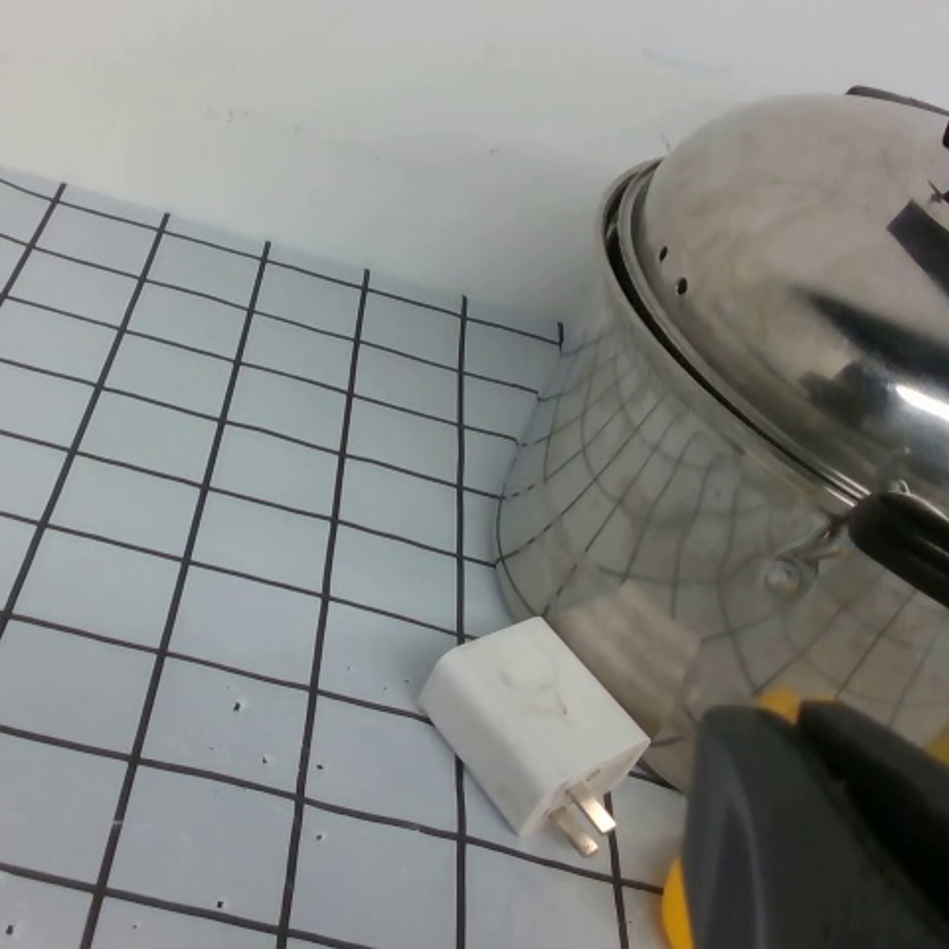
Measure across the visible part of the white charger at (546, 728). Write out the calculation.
Real span ≈ 5.6 cm
Opposite edges: (481, 787), (600, 682)
Span in pixels = √((600 - 481)² + (787 - 682)²) = 159 px
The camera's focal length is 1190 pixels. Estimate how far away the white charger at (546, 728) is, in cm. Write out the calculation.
Distance from the camera = focal length × real span / span in pixels = 1190 × 5.6 / 159 = 41.9 cm
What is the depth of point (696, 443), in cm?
37.1
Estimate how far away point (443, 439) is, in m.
0.567
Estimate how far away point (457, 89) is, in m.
0.567
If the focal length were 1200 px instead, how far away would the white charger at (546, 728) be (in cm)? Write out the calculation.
Distance from the camera = focal length × real span / span in pixels = 1200 × 5.6 / 159 = 42.3 cm
